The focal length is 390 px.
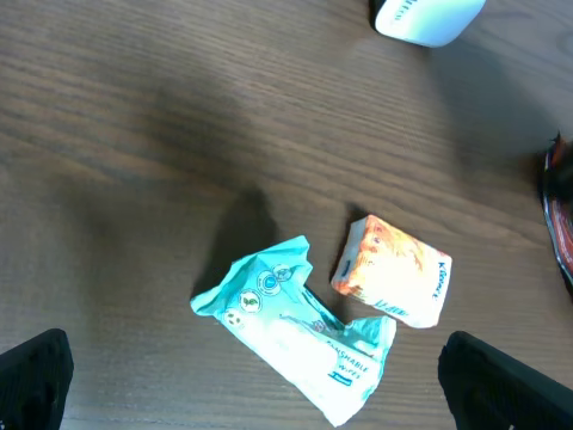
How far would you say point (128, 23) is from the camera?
27.1 cm

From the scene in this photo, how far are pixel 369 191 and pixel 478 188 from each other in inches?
4.53

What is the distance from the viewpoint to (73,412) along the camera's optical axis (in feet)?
0.644

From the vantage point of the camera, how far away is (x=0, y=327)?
0.193m

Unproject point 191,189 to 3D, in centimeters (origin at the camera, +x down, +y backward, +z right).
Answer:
(-1.7, -25.5, -6.4)

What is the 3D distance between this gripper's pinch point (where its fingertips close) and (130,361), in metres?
0.152

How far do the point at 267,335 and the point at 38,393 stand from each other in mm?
140

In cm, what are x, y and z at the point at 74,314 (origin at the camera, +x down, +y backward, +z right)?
(5.6, -20.9, -12.0)

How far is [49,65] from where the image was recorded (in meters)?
0.241

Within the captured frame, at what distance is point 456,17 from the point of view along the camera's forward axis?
353mm

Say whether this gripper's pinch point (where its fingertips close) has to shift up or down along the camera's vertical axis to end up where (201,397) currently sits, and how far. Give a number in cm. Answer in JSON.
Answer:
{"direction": "down", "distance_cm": 7.3}

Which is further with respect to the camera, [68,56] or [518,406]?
[68,56]

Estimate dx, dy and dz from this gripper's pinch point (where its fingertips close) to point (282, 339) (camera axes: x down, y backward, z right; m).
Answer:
(0.034, -0.117, 0.006)

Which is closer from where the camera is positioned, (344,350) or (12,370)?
(12,370)

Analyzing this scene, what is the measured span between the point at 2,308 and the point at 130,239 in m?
0.076

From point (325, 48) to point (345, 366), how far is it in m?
0.256

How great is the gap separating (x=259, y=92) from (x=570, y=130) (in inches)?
13.73

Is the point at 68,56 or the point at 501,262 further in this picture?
the point at 501,262

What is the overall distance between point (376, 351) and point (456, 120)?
24.8cm

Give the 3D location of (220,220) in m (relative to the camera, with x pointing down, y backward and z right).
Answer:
(0.004, -0.257, -0.045)

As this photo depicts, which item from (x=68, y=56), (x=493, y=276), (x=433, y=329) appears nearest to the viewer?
(x=68, y=56)

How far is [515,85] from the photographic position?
42.1cm

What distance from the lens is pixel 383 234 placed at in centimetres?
25.9

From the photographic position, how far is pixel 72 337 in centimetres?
20.5

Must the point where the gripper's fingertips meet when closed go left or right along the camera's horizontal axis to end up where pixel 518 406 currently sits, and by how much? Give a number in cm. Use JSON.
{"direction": "right", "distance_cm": 5.1}

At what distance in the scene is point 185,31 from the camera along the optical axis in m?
0.287

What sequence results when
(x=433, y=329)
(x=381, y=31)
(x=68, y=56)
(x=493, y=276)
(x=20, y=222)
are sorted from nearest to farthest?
(x=20, y=222) < (x=68, y=56) < (x=433, y=329) < (x=493, y=276) < (x=381, y=31)
